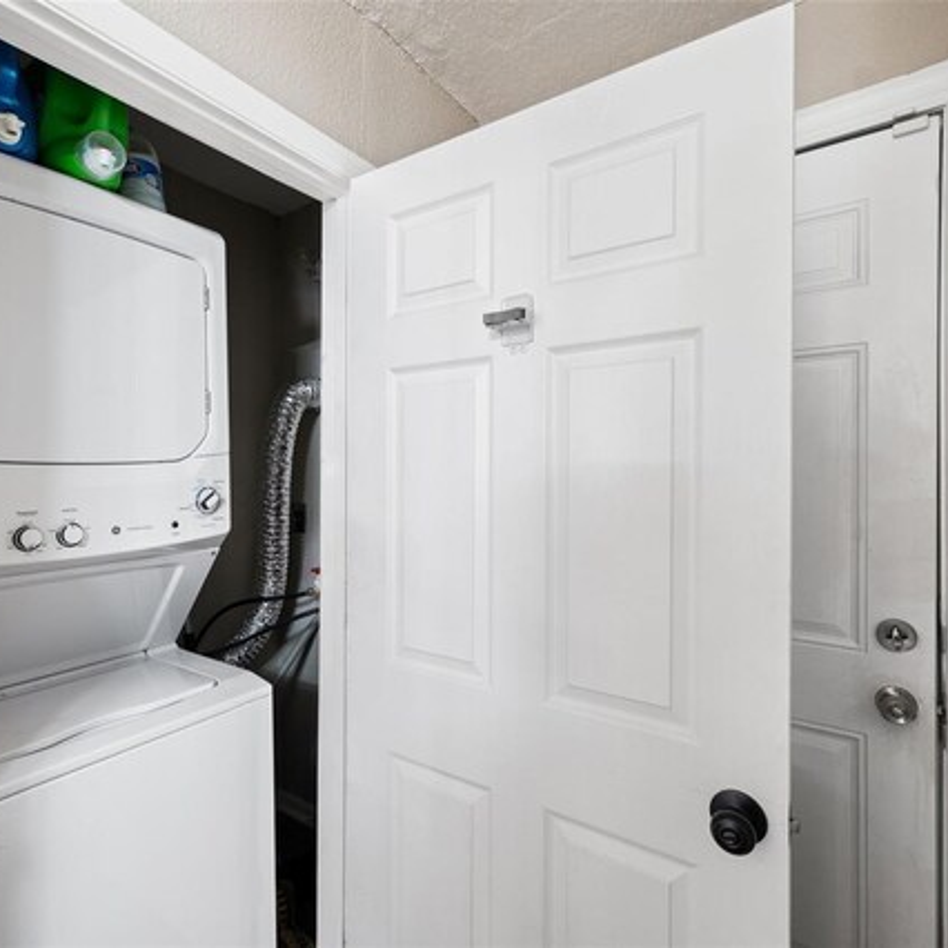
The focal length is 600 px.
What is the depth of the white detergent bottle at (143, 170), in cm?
131.5
